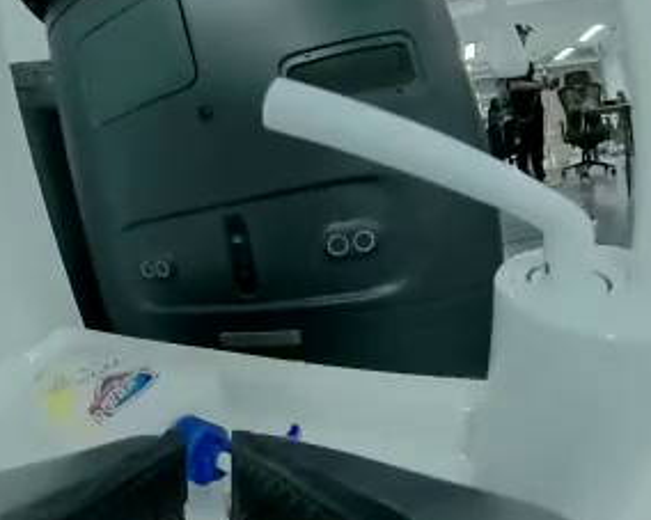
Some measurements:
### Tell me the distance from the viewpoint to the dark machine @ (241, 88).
around 317 mm

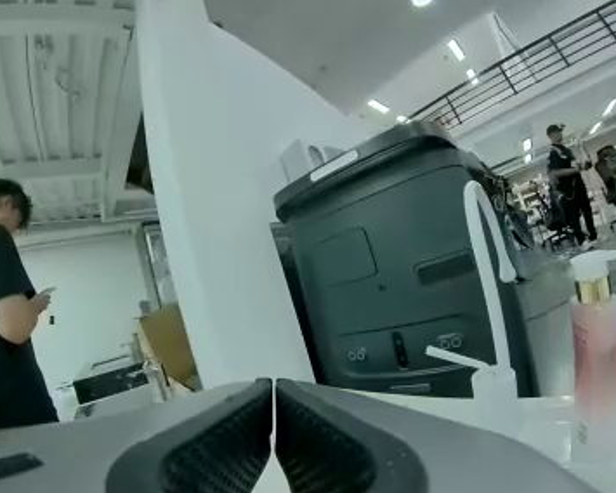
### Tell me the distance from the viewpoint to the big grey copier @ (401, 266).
around 588 mm

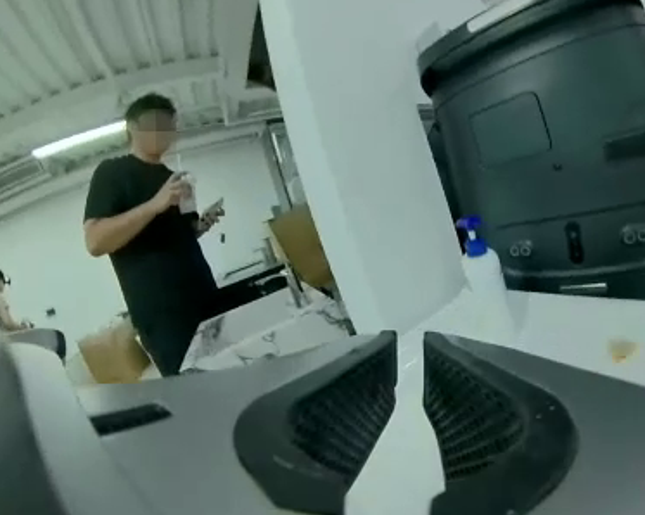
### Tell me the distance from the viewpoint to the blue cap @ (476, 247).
around 318 mm

